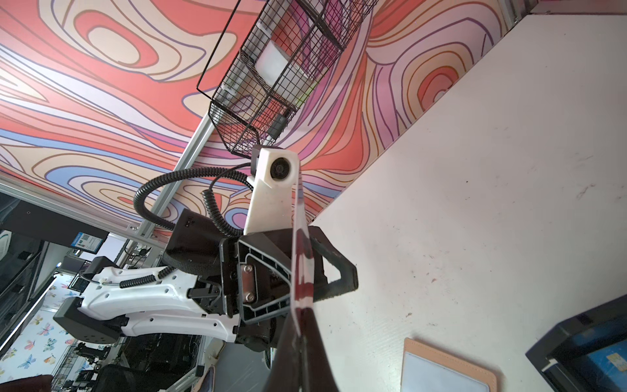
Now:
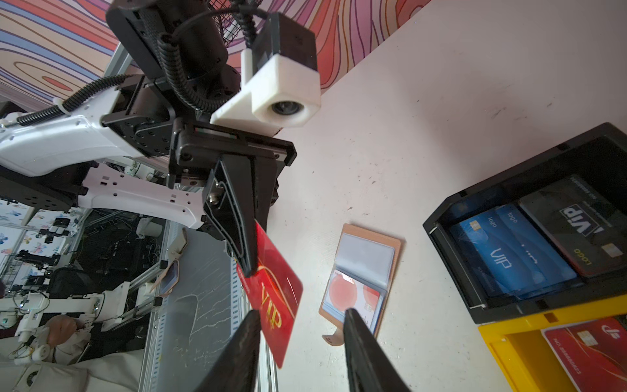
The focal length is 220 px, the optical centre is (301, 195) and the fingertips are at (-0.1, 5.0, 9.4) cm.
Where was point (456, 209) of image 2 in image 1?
[578, 337]
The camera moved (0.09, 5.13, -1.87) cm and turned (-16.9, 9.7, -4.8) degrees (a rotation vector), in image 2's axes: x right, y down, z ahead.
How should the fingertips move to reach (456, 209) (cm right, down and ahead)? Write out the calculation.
Same point in image 1: (578, 337)
Lens distortion: small, but non-square pixels can throw off triangulation
Depth by eye ≈ 26.9 cm
Right of the camera ≈ 19.1 cm
Down from the camera ≈ 1.6 cm
From the fingertips = (right, down, depth) - fingertips = (19.1, 1.6, 26.9) - (-0.1, 5.0, 9.4) = (19.2, -3.4, 17.5) cm
Would closing now pinch that exact spot? no
